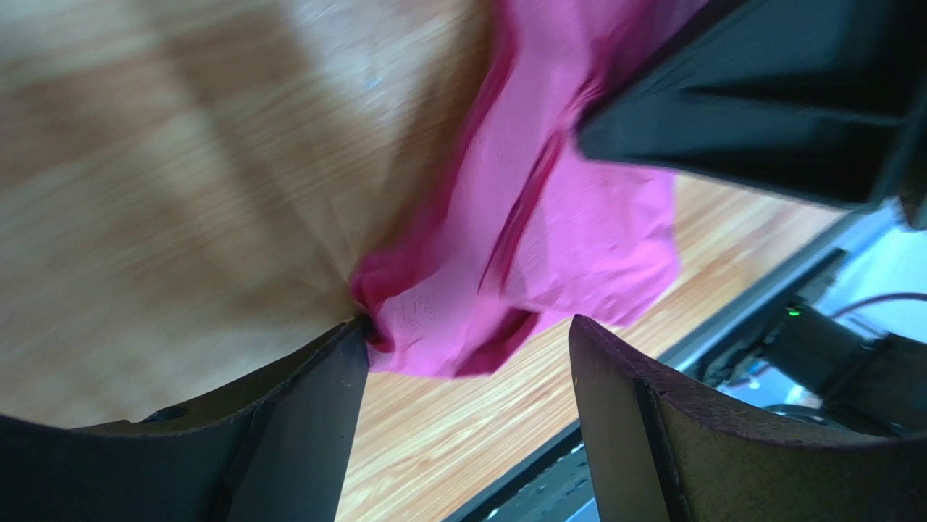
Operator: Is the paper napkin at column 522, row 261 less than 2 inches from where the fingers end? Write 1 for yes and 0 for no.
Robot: 1
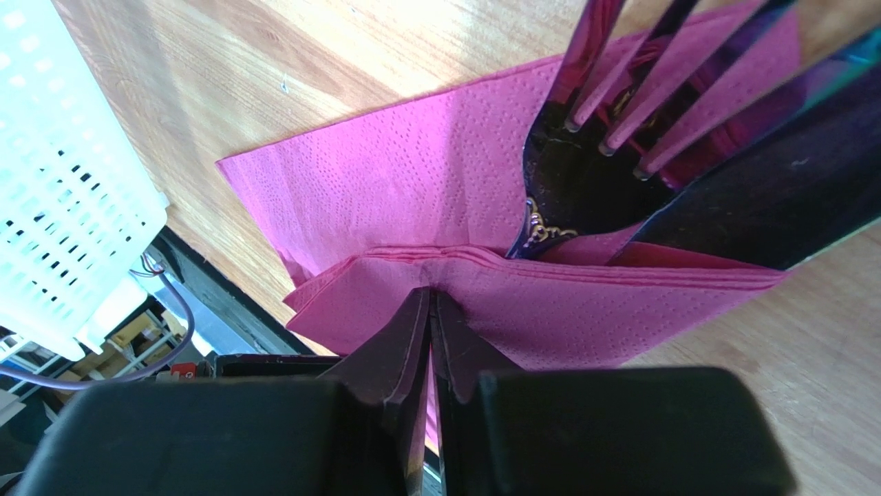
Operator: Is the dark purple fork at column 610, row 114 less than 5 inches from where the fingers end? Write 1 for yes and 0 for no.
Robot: 1
